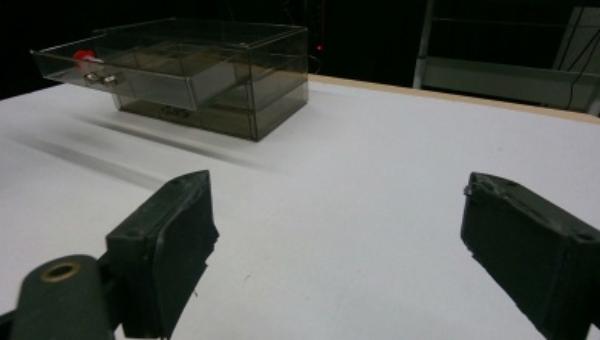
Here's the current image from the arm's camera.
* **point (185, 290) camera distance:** 7.6 cm
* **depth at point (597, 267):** 6.1 cm
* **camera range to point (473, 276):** 21.5 cm
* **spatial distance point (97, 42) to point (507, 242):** 48.2 cm
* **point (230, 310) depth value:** 20.1 cm
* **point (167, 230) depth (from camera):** 6.7 cm
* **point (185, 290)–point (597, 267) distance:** 8.3 cm
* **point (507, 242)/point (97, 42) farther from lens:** point (97, 42)
